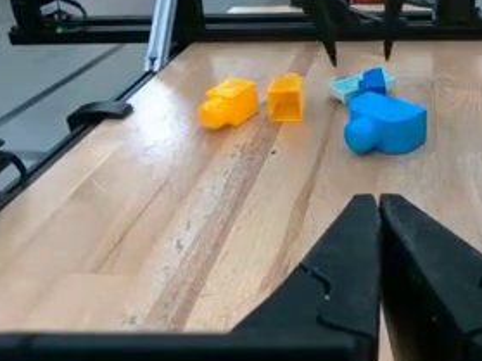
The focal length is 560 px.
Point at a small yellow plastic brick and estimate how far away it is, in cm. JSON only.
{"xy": [230, 107], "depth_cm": 52.4}
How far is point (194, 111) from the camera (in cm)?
57.2
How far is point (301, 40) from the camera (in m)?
0.760
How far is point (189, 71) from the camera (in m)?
0.674
